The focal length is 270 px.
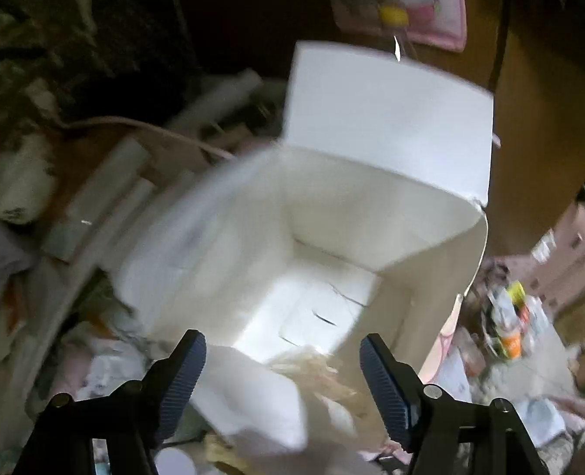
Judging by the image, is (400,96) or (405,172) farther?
(405,172)

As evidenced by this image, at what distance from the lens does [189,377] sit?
0.08 m

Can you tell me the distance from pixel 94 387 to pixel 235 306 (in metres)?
0.23

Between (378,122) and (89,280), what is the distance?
0.38m

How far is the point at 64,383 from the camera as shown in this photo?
7.62 inches

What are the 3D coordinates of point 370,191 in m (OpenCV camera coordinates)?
(0.055, -0.033, 0.184)

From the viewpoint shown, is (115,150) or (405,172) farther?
(115,150)

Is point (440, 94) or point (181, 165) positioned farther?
point (181, 165)

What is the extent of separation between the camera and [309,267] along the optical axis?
0.29 metres

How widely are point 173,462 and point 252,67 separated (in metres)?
0.61

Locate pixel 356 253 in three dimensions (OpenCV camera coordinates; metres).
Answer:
(0.064, 0.015, 0.261)

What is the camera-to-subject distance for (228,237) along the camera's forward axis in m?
0.17

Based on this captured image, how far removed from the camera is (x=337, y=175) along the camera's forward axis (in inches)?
7.23

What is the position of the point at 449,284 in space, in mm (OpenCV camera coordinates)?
(99, 26, 145)

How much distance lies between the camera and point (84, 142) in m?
0.25

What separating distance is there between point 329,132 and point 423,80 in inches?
2.75

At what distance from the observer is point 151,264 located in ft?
0.49

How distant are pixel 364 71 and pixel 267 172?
92 millimetres

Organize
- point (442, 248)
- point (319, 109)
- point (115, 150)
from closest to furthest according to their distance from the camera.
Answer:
point (319, 109), point (442, 248), point (115, 150)

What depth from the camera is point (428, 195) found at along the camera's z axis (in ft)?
0.53

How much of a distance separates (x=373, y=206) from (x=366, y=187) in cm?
2.1

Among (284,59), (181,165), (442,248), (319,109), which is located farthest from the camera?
(284,59)

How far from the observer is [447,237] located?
17.9cm
